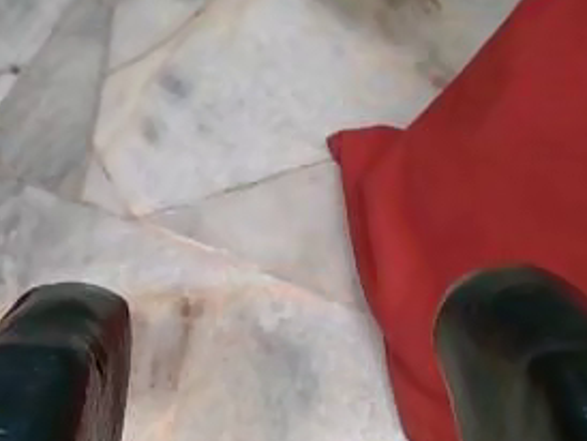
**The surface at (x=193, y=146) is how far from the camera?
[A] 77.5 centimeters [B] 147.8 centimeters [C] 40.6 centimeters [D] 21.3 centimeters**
A

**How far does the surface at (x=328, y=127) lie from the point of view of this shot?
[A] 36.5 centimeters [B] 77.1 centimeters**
B

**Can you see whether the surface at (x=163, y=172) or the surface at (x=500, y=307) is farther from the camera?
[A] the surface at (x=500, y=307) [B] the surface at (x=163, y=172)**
B

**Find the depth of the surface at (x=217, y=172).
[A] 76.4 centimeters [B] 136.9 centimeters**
A

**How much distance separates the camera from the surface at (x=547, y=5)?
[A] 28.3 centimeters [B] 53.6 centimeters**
B

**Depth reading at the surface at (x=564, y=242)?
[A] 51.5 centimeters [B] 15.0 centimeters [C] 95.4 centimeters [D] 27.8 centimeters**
A

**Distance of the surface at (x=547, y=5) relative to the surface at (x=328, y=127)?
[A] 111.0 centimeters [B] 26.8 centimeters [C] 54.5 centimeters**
B

